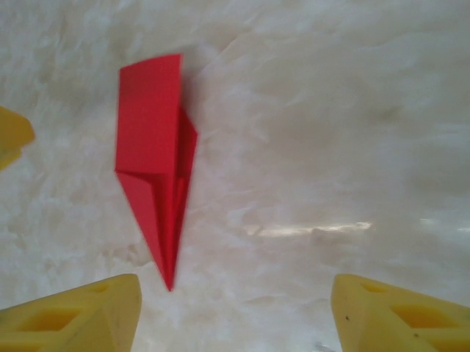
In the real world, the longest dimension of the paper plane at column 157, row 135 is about 6.2 in.
